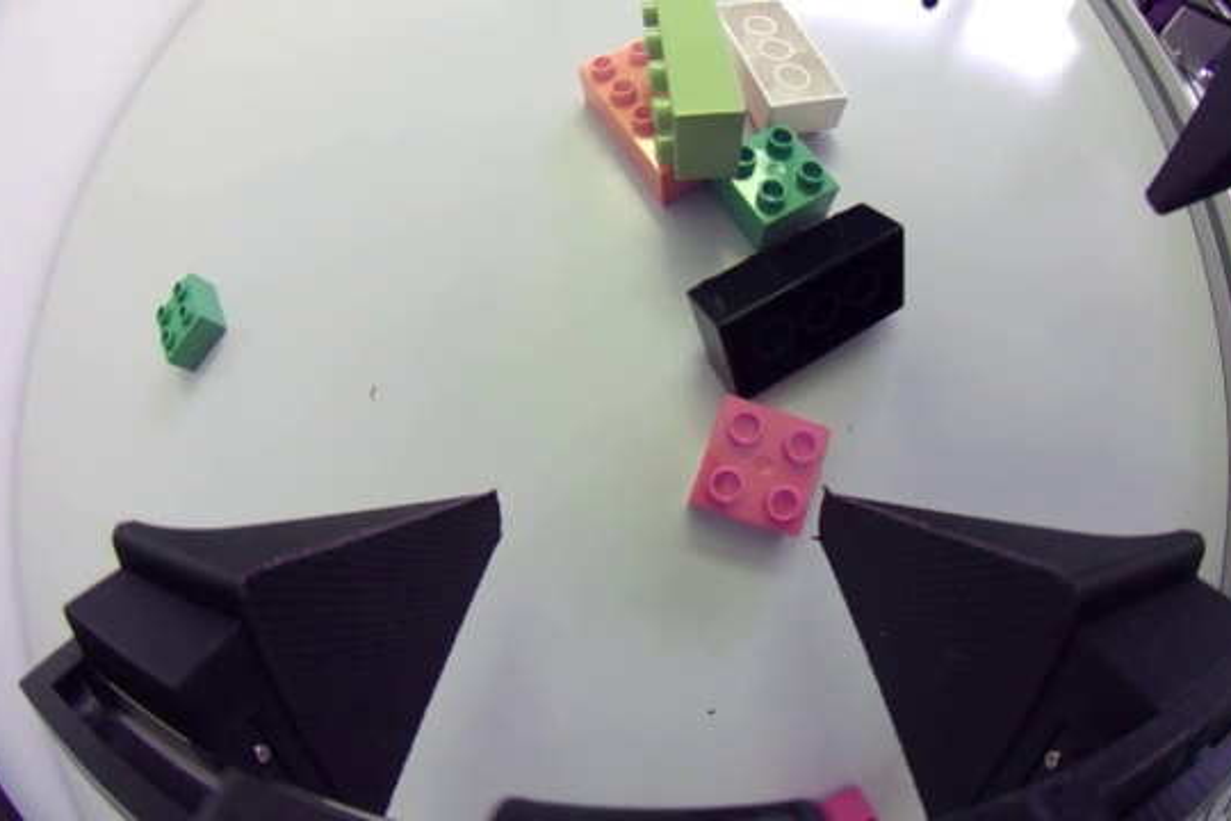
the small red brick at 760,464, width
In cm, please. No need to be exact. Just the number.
3
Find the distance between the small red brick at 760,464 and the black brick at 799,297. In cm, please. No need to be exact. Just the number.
5
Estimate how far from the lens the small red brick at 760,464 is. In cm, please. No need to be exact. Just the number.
13
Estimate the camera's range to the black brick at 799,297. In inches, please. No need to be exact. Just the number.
5
